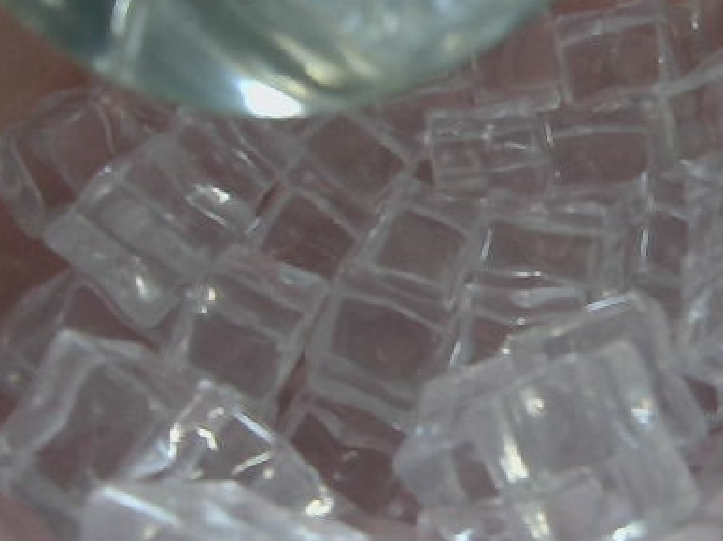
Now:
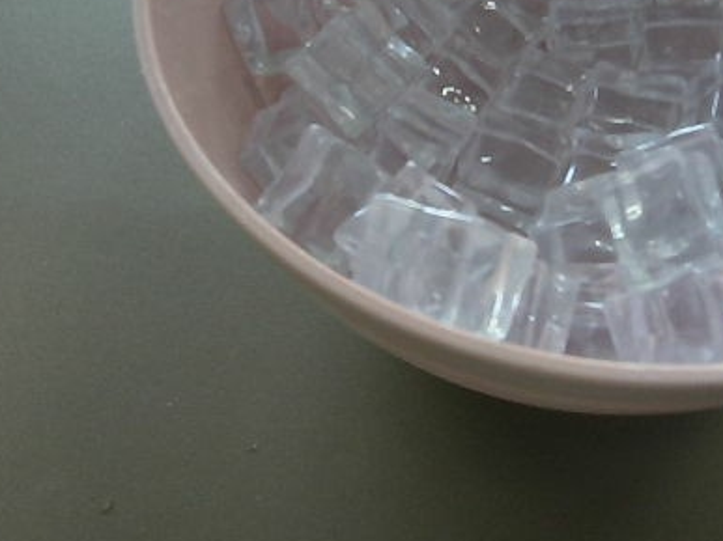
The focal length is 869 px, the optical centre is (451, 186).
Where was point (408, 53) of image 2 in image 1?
[227, 202]
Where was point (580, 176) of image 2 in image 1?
[475, 354]
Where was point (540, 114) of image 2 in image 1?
[418, 266]
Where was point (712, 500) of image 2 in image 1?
out of view
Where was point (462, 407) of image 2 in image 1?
out of view
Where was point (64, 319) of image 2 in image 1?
out of view
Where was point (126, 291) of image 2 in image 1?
out of view
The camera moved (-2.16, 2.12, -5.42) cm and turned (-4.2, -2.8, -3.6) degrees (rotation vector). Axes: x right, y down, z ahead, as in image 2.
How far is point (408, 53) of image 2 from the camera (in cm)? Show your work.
Match in image 1: (227, 202)
Lens distortion: small
With the camera's turn undone = (227, 202) rotated by (4.2, 2.8, 3.6) degrees = (273, 126)
Disparity in x = 273 − 408 = -135 px
Pixels from centre = 273 − 451 = -178 px
Depth = (focal length × move right − pixels from centre × move ahead) ÷ disparity = (869 × (-2.16) − (-178) × (-5.42)) ÷ (-135) = (-1877.04 − 964.76) ÷ (-135) = -2841.8 ÷ (-135) = 21.1 cm
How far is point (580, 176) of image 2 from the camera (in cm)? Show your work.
Match in image 1: (475, 354)
Lens distortion: small
With the camera's turn undone = (475, 354) rotated by (4.2, 2.8, 3.6) degrees = (509, 292)
Disparity in y = 292 − 176 = 116 px
Pixels from centre = 292 − 186 = 106 px
Depth = (focal length × move down − pixels from centre × move ahead) ÷ disparity = (869 × 2.12 − 106 × (-5.42)) ÷ 116 = (1842.28 − (-574.52)) ÷ 116 = 2416.8 ÷ 116 = 20.8 cm
